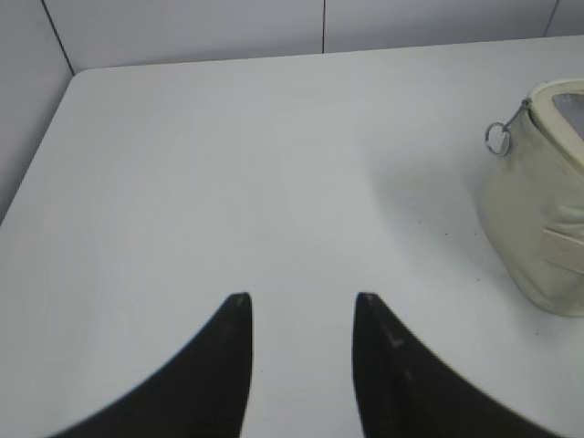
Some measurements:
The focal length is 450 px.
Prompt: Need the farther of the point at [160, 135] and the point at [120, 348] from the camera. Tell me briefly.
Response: My answer is the point at [160, 135].

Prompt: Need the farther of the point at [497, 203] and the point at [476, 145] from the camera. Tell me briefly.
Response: My answer is the point at [476, 145].

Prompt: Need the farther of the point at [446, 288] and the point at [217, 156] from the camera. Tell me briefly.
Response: My answer is the point at [217, 156].

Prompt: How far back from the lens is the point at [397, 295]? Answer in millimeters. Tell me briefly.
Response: It's 411mm away.

